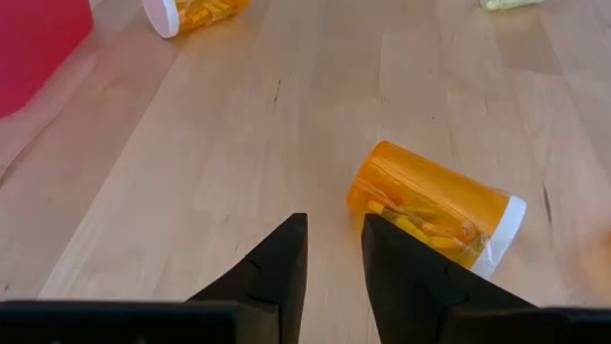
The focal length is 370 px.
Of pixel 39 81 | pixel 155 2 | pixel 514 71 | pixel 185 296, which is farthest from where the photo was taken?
pixel 514 71

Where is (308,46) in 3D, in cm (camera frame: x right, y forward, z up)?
(0.2, 25.9, 8.9)

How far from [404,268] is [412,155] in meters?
0.11

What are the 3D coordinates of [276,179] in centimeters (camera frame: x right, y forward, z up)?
(-1.5, 19.2, -0.4)

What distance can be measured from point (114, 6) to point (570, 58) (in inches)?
13.57

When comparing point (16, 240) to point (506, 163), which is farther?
point (506, 163)

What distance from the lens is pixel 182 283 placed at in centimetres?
15.6

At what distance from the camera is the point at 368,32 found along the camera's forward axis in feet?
0.91

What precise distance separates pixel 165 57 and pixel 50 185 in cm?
10.8

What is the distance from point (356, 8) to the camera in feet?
0.96

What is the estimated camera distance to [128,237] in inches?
6.54

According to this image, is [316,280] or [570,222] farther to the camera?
[570,222]

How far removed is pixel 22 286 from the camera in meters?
0.15

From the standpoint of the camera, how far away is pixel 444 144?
21.6 cm

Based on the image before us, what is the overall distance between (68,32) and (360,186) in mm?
204

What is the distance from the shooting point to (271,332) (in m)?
0.05

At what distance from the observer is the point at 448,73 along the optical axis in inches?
10.04

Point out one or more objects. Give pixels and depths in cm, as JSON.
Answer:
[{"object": "orange bottle", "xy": [434, 206], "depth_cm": 15.5}]
